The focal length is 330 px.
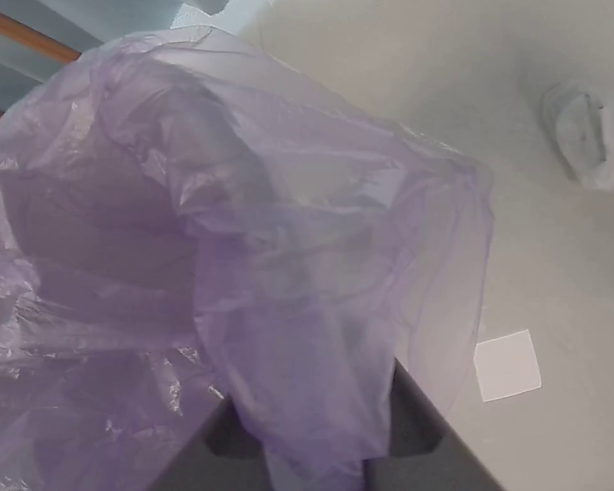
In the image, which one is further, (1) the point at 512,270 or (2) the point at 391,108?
(2) the point at 391,108

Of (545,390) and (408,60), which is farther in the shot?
(408,60)

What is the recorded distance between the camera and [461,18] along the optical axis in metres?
0.29

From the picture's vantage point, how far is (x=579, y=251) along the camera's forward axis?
23.5 centimetres

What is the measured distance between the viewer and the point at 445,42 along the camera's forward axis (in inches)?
11.68

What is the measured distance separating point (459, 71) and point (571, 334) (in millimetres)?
280

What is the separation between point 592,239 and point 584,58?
186mm

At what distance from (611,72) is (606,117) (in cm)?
9.2

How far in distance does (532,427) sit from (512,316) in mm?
107

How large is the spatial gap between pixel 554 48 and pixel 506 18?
0.06 meters

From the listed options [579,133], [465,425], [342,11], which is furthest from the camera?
[342,11]

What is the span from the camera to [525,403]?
25.3 centimetres

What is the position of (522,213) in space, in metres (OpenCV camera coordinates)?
(0.193, -0.020, 0.261)

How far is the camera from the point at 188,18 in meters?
0.47

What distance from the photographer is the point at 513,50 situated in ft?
0.88

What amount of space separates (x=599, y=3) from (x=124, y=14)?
655mm

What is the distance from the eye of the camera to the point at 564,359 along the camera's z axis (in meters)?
0.24

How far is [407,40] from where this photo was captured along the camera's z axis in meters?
0.31

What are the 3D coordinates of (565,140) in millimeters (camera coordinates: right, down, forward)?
(233, -82, 235)

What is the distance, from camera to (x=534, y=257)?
0.835 ft

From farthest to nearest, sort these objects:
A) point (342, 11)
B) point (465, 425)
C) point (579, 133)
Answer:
point (342, 11) > point (465, 425) > point (579, 133)

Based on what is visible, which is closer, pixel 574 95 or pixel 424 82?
pixel 574 95

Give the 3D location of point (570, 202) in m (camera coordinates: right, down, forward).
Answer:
(0.234, -0.027, 0.242)
